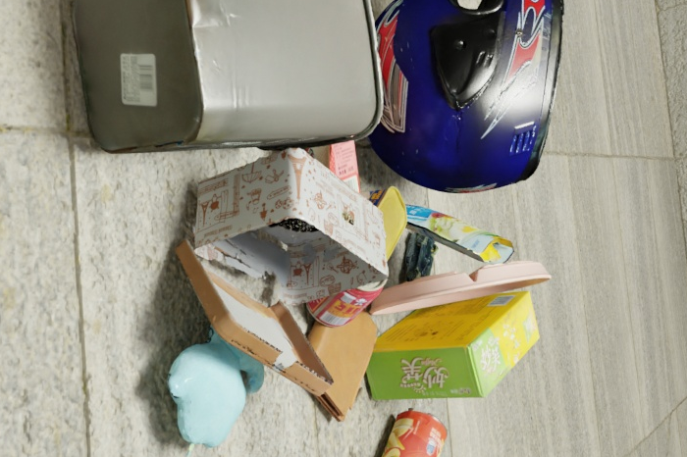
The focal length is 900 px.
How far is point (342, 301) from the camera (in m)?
0.98
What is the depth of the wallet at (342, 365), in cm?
106.0
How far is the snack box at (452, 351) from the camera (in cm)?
116.9
